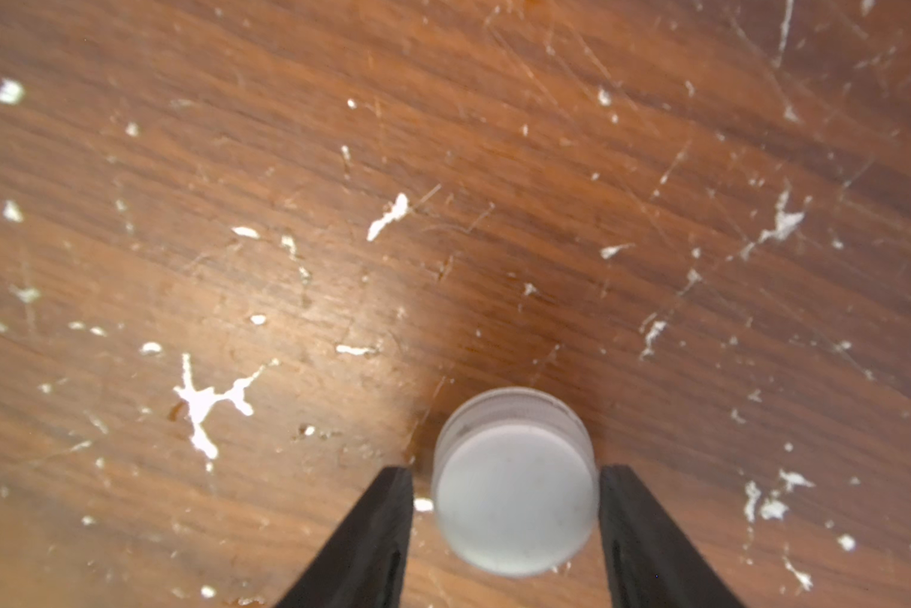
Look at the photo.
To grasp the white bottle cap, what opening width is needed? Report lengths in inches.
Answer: 1.4 inches
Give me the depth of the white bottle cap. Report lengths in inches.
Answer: 3.4 inches
